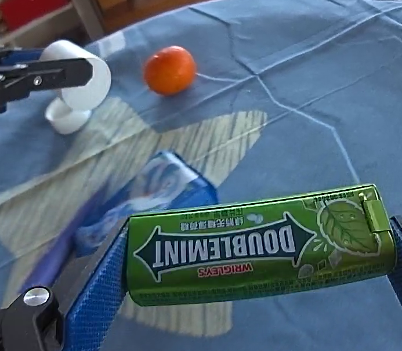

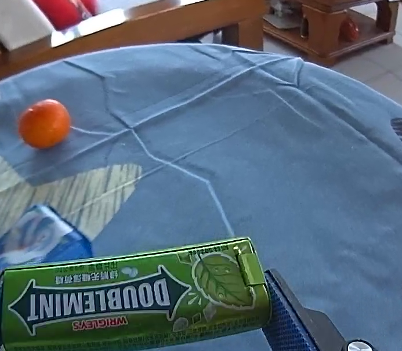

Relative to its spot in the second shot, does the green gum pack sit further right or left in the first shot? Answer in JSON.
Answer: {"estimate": "right"}
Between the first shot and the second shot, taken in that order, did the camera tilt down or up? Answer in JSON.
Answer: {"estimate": "up"}
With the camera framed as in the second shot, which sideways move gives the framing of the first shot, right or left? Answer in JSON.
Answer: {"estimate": "left"}
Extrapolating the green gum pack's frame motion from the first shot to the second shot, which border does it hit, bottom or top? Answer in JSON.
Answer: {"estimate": "bottom"}
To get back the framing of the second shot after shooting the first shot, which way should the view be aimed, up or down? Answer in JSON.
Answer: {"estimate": "up"}
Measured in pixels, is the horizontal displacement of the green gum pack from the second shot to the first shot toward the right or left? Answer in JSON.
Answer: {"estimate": "right"}
